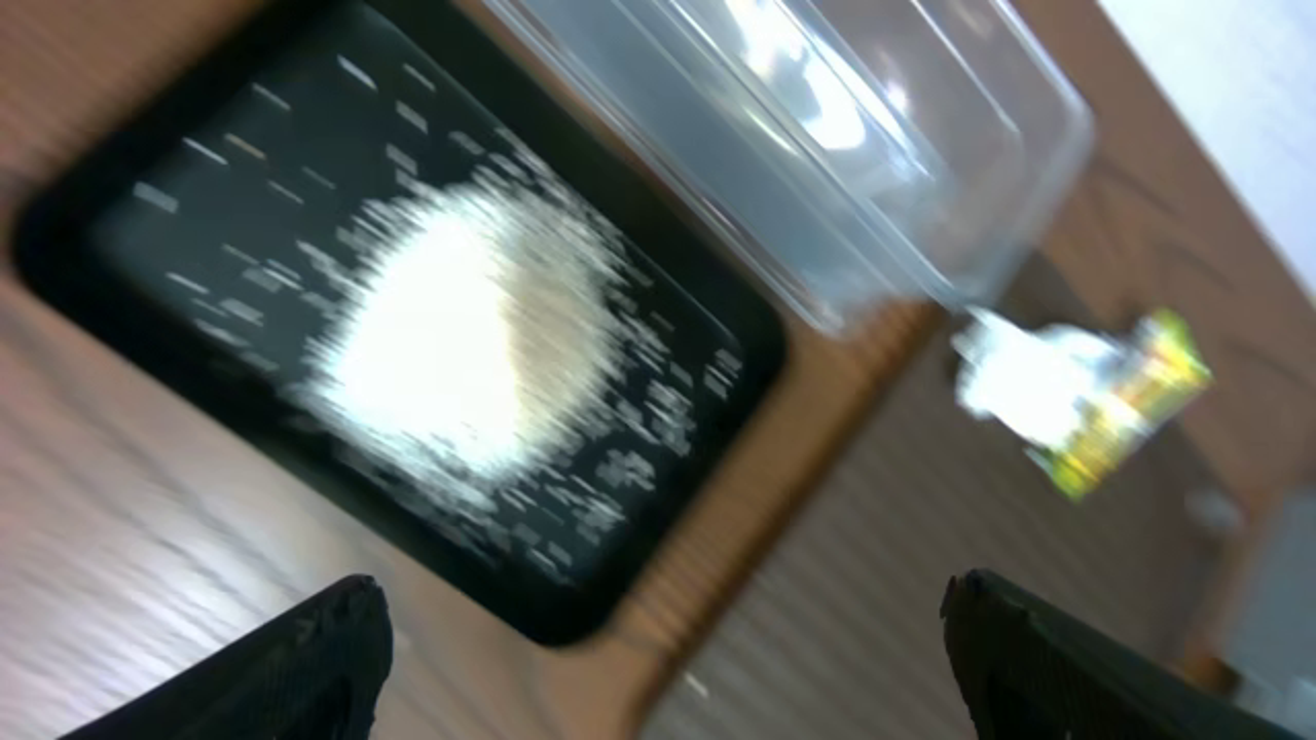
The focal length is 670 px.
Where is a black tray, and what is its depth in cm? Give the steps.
Position in the image: (208, 202)
Edge pixels: (165, 95), (706, 474)
Size in pixels = √((706 - 165)² + (474 - 95)²) = 661 px
Real size ≈ 28.5 cm
Depth = focal length · real size / size in pixels = 670 · 28.5 / 661 = 28.9 cm
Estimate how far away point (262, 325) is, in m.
0.28
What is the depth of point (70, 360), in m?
0.26
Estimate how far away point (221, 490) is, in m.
0.27
